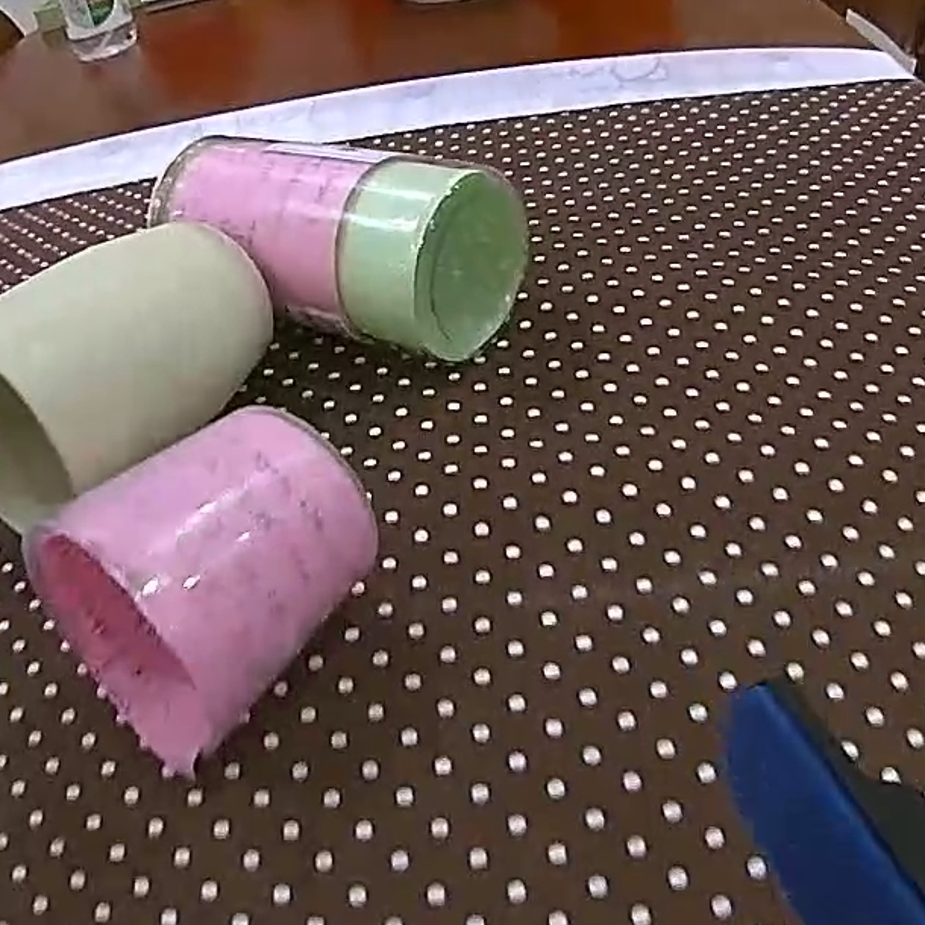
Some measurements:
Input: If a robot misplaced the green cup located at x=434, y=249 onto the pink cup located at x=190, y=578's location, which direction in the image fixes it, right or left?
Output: right
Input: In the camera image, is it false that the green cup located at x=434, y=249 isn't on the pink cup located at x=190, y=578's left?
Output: no
